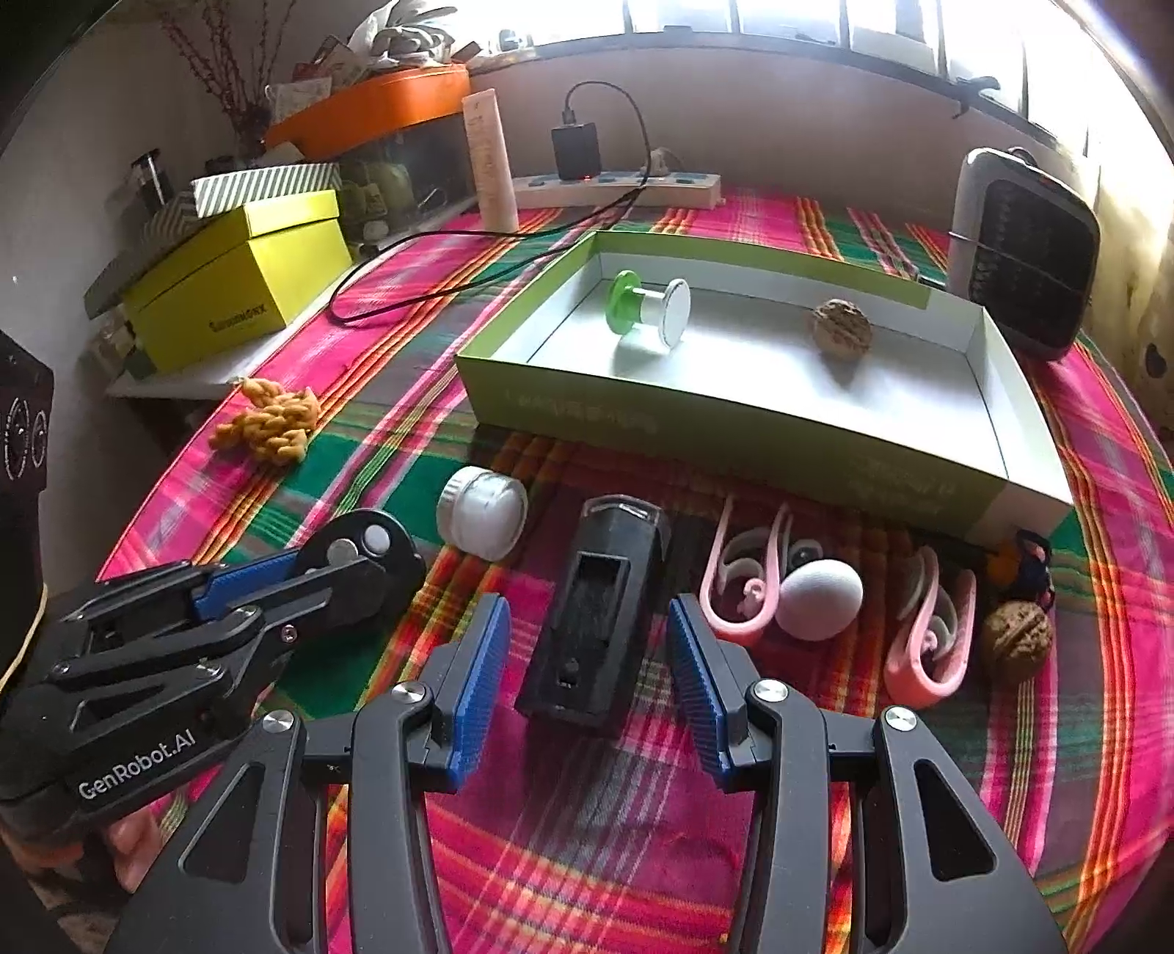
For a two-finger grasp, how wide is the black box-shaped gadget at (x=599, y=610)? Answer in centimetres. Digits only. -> 2.4
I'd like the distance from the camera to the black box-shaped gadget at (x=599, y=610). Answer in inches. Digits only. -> 4.3
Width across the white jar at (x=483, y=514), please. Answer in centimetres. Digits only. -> 2.8
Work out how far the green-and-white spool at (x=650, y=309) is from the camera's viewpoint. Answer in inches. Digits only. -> 7.6
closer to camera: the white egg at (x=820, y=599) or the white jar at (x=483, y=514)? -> white egg
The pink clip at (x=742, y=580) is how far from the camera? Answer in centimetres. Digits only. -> 12.0
